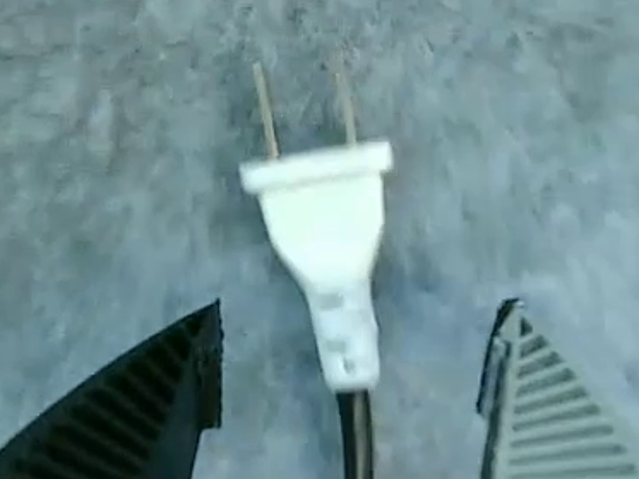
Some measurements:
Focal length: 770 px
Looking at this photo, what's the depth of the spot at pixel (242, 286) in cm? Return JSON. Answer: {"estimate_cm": 13.6}
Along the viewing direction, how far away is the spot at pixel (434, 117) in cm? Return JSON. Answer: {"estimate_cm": 12.9}
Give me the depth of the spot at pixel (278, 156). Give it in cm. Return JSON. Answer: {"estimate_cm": 13.2}
